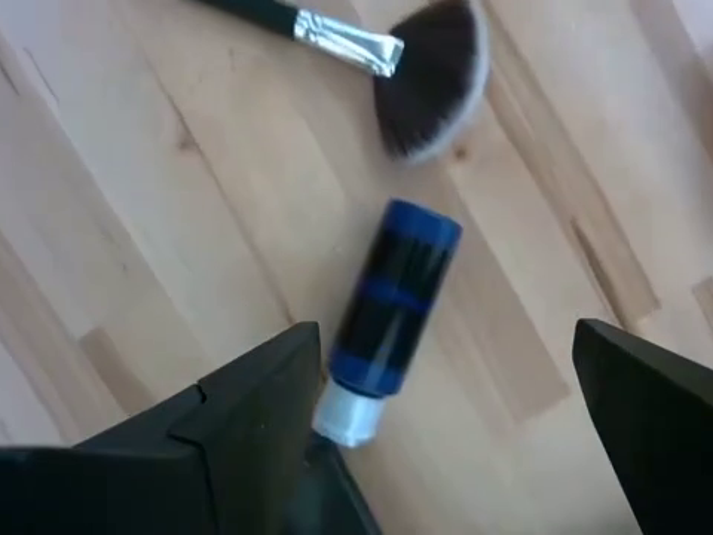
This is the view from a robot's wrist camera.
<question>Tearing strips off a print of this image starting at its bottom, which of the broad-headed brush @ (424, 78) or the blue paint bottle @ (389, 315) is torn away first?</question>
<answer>The blue paint bottle</answer>
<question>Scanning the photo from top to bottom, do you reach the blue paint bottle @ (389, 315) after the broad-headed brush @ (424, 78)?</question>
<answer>Yes</answer>
